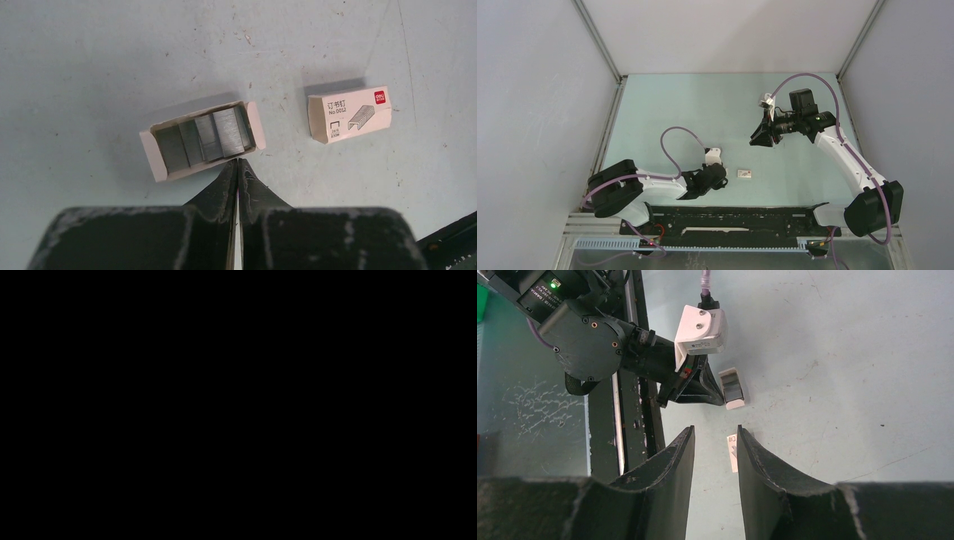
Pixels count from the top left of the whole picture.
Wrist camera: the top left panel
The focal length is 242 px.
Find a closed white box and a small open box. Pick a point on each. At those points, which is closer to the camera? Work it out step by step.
Closed white box: pixel (349, 115), depth ≈ 15.6 cm
Small open box: pixel (154, 158), depth ≈ 12.5 cm
Compare the depths: 12.5 < 15.6
Answer: small open box
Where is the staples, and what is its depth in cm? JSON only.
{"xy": [205, 137], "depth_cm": 13.6}
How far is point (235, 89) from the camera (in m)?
0.15
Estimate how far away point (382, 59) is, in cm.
18.4
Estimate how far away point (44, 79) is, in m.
0.12
